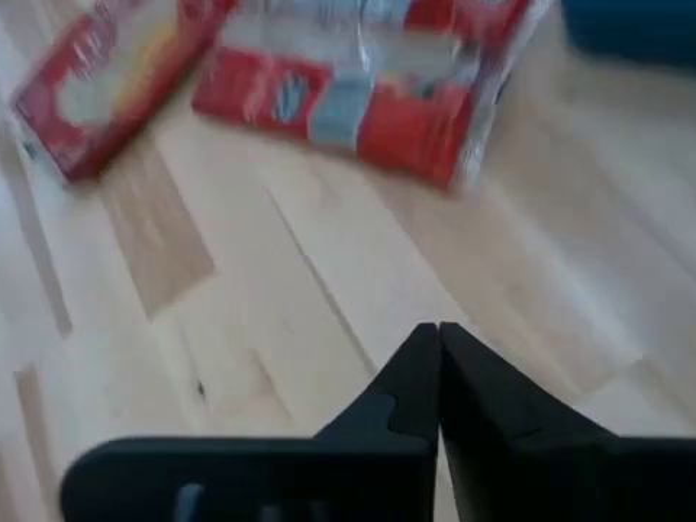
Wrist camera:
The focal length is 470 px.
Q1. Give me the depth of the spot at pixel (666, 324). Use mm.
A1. Around 158 millimetres.

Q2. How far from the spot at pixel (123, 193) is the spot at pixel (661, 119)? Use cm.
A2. Around 28.7 centimetres.

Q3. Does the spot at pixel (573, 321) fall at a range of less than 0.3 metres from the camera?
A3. Yep.

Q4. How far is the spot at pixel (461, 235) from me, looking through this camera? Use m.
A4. Around 0.199 metres.

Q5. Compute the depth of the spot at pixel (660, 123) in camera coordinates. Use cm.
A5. Around 17.9 centimetres.

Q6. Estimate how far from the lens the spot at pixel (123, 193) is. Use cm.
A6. Around 29.2 centimetres.

